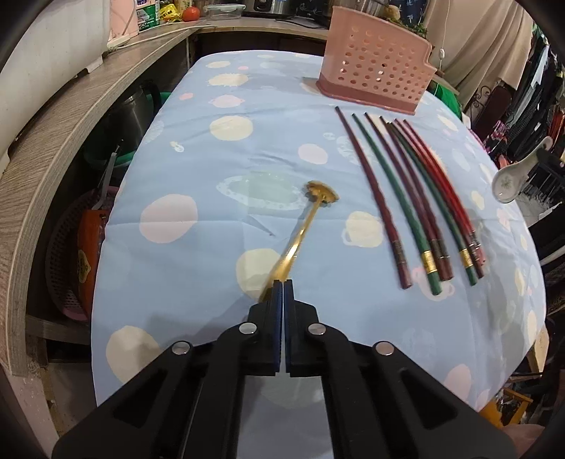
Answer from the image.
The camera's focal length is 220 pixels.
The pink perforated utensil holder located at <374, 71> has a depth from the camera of 0.230 meters.
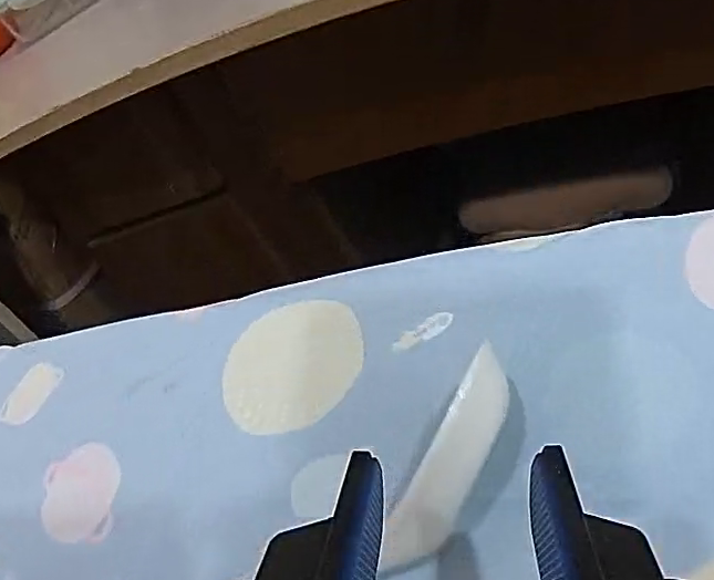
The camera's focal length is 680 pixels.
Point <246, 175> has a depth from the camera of 0.630 meters.
